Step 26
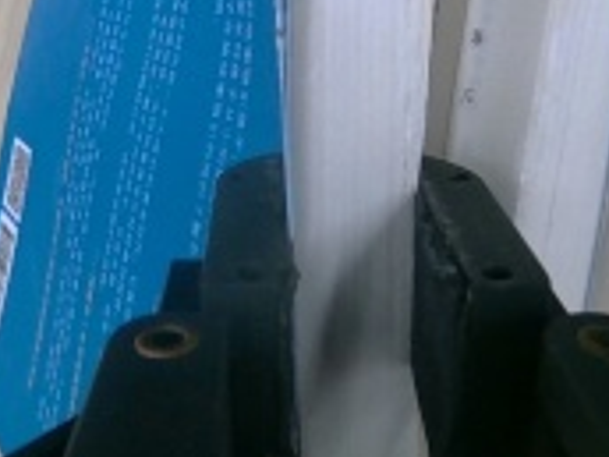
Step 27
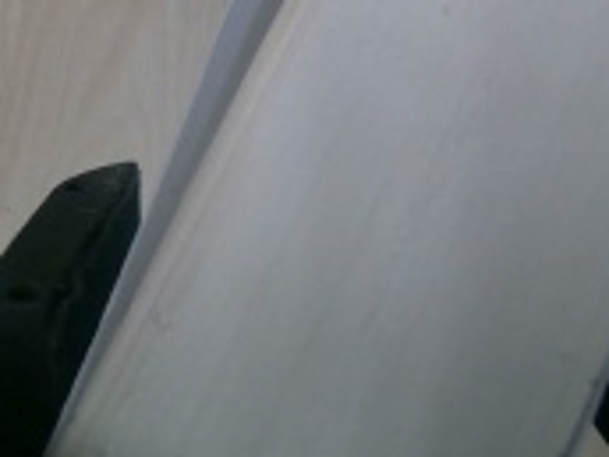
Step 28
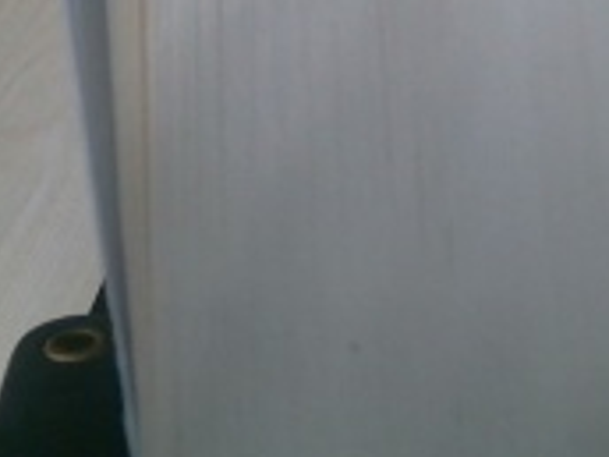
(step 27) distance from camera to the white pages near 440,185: 2.8 inches.
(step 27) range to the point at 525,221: 2.8 inches.
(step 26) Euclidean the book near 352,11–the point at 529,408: 2.0 inches.
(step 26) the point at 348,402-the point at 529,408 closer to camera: The point at 529,408.
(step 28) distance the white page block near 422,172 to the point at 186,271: 0.8 inches.
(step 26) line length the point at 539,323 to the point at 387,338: 1.4 inches.
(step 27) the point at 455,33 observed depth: 2.9 inches.
